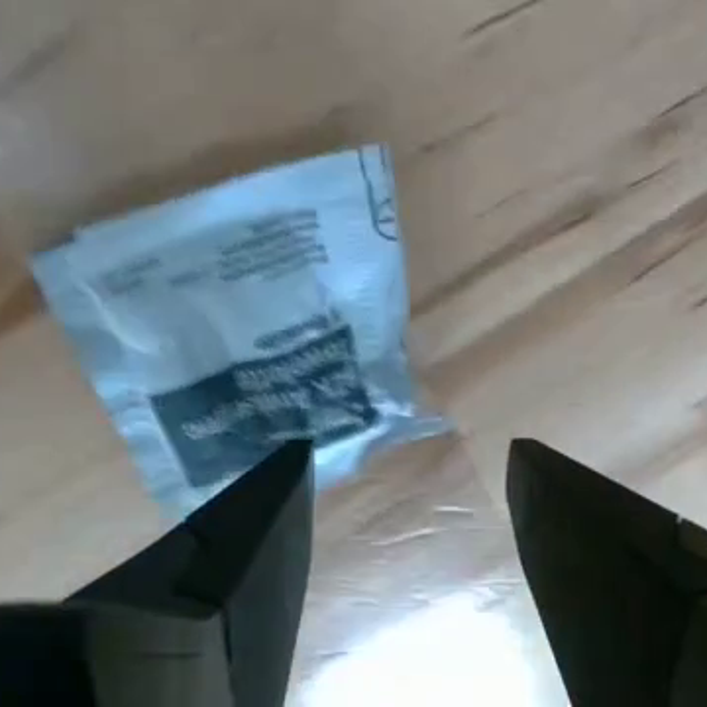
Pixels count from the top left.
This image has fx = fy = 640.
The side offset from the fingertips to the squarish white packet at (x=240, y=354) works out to 30 millimeters to the left.
